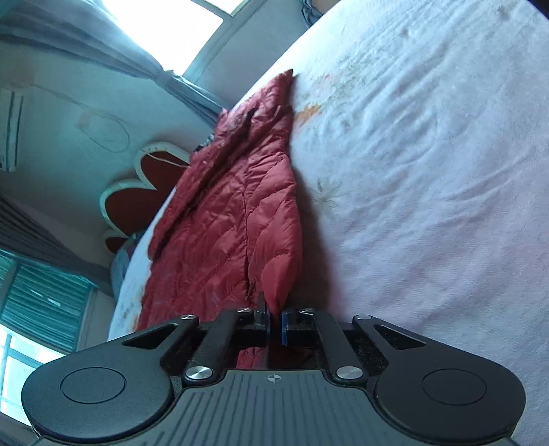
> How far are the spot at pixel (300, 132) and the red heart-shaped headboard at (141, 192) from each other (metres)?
1.83 metres.
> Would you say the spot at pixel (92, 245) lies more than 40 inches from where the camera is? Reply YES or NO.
YES.
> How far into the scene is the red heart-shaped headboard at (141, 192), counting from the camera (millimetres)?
1799 millimetres.
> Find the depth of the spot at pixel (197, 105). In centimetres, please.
127 centimetres.
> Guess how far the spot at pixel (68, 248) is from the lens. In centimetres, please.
194 centimetres.
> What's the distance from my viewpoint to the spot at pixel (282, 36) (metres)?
1.12 metres.
